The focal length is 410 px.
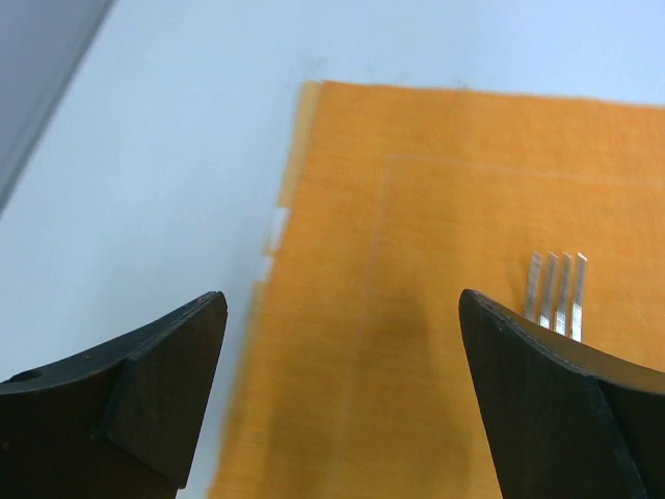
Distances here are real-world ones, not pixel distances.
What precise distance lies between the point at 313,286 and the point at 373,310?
0.101 ft

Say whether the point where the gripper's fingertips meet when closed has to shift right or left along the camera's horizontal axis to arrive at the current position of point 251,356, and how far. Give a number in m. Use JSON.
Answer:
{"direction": "left", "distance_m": 0.040}

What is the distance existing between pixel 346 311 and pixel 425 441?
0.063 meters

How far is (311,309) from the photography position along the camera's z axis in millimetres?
189

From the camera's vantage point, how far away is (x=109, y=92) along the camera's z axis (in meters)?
0.263

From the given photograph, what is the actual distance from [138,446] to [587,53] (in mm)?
289

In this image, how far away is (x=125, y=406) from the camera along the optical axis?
8.3cm

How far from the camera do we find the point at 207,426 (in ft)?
0.569

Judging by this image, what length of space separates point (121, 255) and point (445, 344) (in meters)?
0.169

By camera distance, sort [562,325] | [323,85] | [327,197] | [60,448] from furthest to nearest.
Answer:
[323,85], [327,197], [562,325], [60,448]

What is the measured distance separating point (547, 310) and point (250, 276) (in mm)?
137

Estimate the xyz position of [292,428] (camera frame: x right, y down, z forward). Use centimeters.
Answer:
(-1.9, 7.5, 16.9)

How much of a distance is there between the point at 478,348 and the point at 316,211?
0.111 metres

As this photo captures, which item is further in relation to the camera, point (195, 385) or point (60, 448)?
point (195, 385)

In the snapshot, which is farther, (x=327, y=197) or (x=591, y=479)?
(x=327, y=197)

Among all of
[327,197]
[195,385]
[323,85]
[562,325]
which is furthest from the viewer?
[323,85]

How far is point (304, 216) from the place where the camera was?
0.209m

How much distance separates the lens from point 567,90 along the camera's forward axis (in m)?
0.226

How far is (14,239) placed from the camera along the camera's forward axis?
22.4 centimetres

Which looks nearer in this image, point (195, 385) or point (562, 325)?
point (195, 385)

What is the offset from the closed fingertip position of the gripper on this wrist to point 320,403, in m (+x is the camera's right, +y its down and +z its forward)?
(-0.008, 0.046, 0.022)

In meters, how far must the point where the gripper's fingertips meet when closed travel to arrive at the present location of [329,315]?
0.039

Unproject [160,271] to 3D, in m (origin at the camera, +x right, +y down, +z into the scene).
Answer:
(-0.090, 0.011, 0.206)

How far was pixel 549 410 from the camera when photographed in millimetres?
84

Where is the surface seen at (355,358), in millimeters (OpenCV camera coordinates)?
(8, 47, 178)

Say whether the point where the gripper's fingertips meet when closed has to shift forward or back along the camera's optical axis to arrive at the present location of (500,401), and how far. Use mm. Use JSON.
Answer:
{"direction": "back", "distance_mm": 39}

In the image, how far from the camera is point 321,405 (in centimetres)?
17.1
